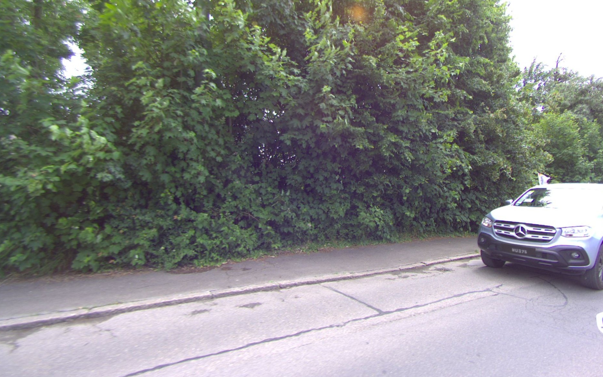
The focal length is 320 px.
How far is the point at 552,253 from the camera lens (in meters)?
5.22

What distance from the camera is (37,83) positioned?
435 cm

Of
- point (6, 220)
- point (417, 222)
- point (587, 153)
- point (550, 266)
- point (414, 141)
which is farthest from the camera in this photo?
point (587, 153)

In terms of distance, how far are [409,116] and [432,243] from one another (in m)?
3.36

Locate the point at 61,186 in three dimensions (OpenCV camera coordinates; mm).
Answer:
(-3673, -28, 4906)

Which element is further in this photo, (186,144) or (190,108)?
(186,144)

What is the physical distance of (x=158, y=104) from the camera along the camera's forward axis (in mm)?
4716

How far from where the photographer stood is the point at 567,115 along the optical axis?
18.6 metres

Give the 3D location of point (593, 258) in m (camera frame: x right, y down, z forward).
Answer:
(4.87, 1.12, 5.25)

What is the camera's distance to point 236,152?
6.65 metres

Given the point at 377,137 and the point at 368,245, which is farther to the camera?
the point at 368,245

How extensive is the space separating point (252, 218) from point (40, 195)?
11.9 feet

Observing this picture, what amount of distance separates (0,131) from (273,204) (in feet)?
14.8

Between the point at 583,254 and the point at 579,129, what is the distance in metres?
19.0

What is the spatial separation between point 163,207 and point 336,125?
3.55 m

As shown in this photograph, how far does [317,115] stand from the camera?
267 inches

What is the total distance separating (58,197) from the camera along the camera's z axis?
494cm

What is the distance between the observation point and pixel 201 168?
220 inches

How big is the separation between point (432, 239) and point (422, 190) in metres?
1.37

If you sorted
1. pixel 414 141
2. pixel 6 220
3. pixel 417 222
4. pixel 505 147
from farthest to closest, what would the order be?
1. pixel 505 147
2. pixel 417 222
3. pixel 414 141
4. pixel 6 220

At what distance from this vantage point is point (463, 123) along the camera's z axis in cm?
899

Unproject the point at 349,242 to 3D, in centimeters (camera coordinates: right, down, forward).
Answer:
(123, 132, 807)

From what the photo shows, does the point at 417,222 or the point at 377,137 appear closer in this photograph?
the point at 377,137
